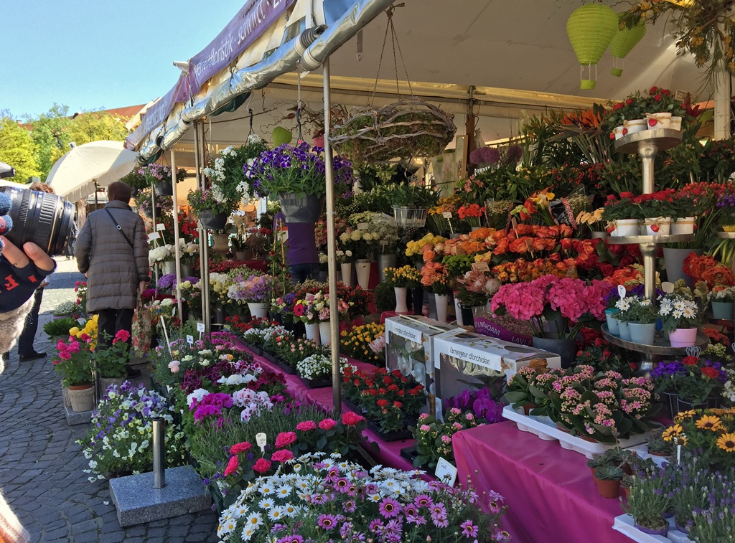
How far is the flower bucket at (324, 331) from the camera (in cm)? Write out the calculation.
Opposite edges: (324, 321), (325, 345)
Real size ≈ 17.5 cm
Size in the image = √((325 − 324)² + (345 − 321)²) = 24 px
Focal length ≈ 550 px
Distance = focal length × real size ÷ size in the image = 550 × 17.5 ÷ 24 = 401.0 cm
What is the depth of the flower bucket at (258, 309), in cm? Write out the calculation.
Opposite edges: (248, 307), (269, 307)
Real size ≈ 19.0 cm
Size in the image = 269 − 248 = 21 px
Distance = focal length × real size ÷ size in the image = 550 × 19.0 ÷ 21 = 497.6 cm
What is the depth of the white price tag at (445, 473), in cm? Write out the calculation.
Opposite edges: (435, 467), (456, 476)
Real size ≈ 8.1 cm
Size in the image = √((456 − 435)² + (476 − 467)²) = 23 px
Distance = focal length × real size ÷ size in the image = 550 × 8.1 ÷ 23 = 193.7 cm
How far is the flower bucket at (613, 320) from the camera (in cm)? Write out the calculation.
Opposite edges: (610, 308), (614, 335)
Real size ≈ 10.7 cm
Size in the image = √((614 − 610)² + (335 − 308)²) = 27 px
Distance = focal length × real size ÷ size in the image = 550 × 10.7 ÷ 27 = 218.0 cm
